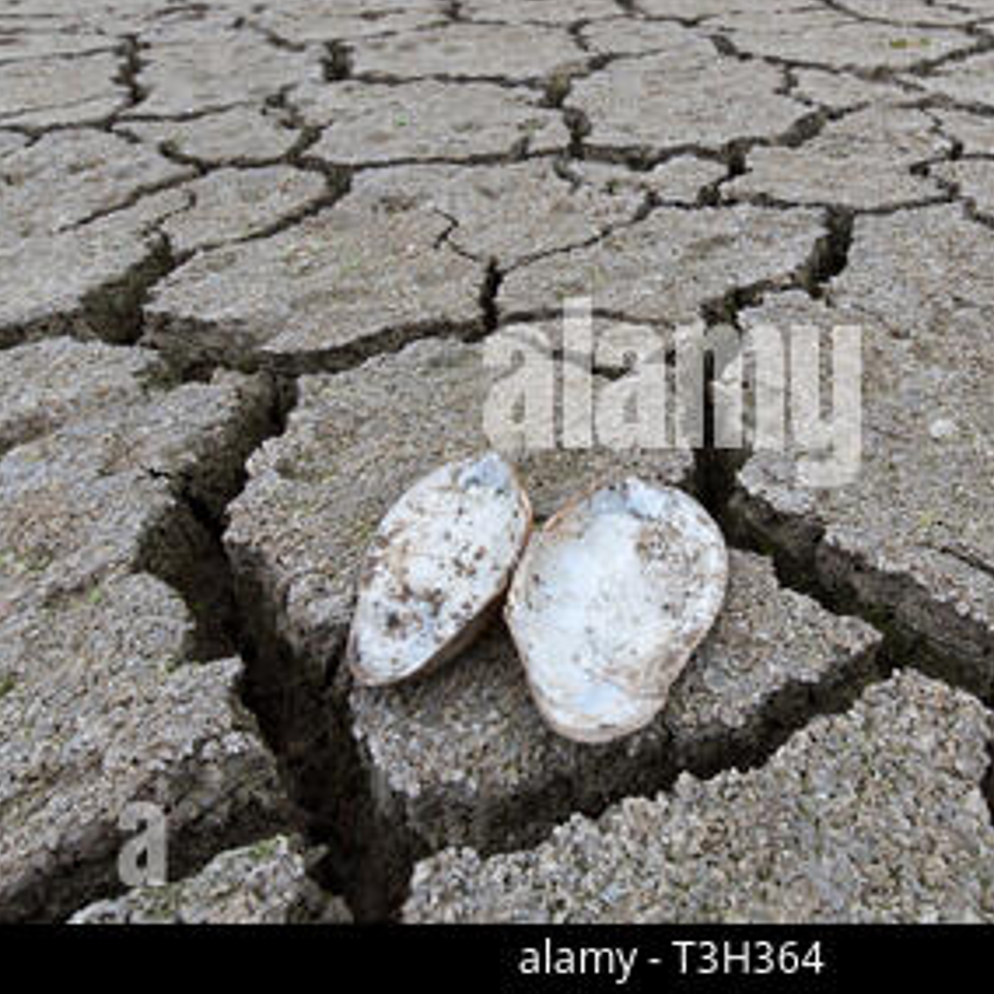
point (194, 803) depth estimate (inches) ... 14
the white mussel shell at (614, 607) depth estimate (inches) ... 15
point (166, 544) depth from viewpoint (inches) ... 18
